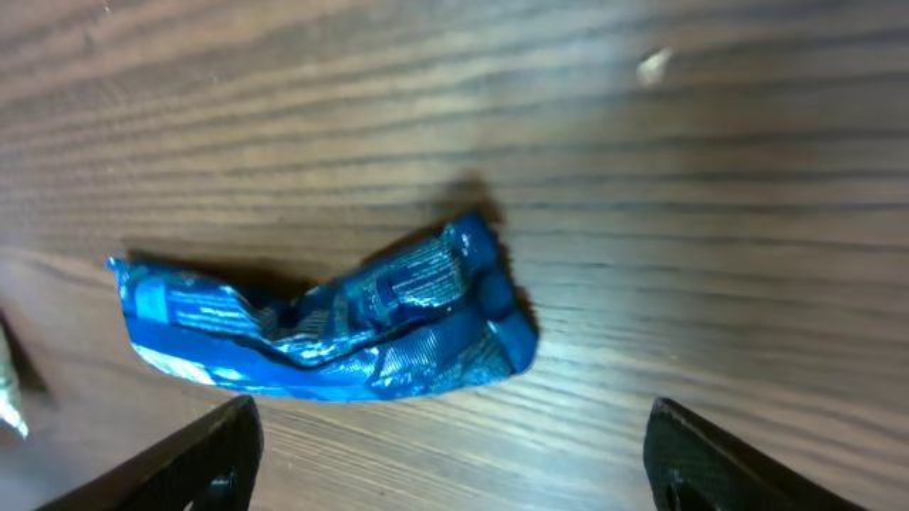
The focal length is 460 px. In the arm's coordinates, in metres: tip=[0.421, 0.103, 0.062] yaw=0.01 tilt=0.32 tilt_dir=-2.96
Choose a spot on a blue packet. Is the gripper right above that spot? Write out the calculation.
Blue packet: at (412, 328)
Where the gripper would land: (515, 270)
Gap right in the picture ≈ -0.026 m
Gap up in the picture ≈ -0.012 m
Picture right, in the arm's axes = (cos(yaw), sin(yaw)) = (cos(0.01), sin(0.01)) = (1.000, 0.010)
Picture up, in the arm's axes = (-sin(yaw), cos(yaw)) = (-0.010, 1.000)
Move = gap right × picture right + gap up × picture up = -0.026 × (1.000, 0.010) + (-0.012) × (-0.010, 1.000) = (-0.026, -0.012) m
New position = tip + move = (0.421, 0.103) + (-0.026, -0.012) = (0.395, 0.091) m
Distance to move = √((-0.026)² + (-0.012)²) = 0.029 m
Lined up (within 0.02 m)? 0.029 ≥ 0.02, so no
